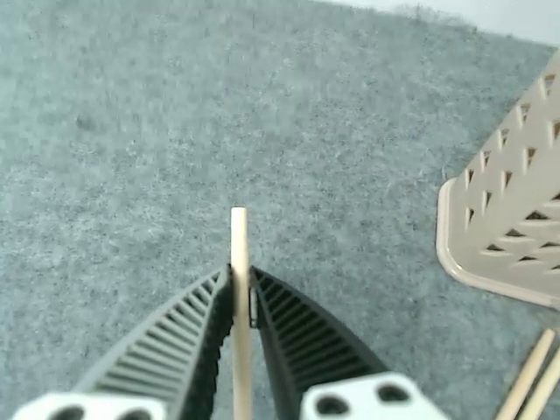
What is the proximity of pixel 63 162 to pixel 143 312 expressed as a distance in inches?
4.12

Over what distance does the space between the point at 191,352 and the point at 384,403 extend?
0.04 m

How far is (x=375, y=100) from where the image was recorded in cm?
28.0

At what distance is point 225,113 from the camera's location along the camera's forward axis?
0.26 metres

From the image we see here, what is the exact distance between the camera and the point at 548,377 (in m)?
0.19

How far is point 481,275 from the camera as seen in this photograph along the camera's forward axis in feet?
0.69

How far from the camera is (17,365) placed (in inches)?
6.85

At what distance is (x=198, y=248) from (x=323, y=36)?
0.20 m

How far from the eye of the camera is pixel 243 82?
27.7cm

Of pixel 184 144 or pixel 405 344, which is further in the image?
pixel 184 144

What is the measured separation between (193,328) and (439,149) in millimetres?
221

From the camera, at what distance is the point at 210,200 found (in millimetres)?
226

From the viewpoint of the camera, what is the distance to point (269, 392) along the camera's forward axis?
18.0cm

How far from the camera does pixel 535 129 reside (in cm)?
15.6

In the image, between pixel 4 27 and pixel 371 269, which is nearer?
pixel 371 269

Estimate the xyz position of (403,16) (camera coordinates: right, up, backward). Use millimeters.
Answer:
(104, 164, -333)

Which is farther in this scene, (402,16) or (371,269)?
(402,16)

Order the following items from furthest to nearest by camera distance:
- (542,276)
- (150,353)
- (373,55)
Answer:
(373,55) > (542,276) > (150,353)

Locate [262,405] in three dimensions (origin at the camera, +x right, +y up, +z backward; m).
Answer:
(-0.008, -0.087, -0.178)

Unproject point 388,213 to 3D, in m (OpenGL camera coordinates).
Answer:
(0.064, -0.002, -0.235)

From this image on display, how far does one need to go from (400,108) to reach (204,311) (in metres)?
0.23

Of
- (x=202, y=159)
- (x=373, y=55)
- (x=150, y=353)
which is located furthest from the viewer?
(x=373, y=55)

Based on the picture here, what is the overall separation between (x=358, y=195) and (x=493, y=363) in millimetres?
112
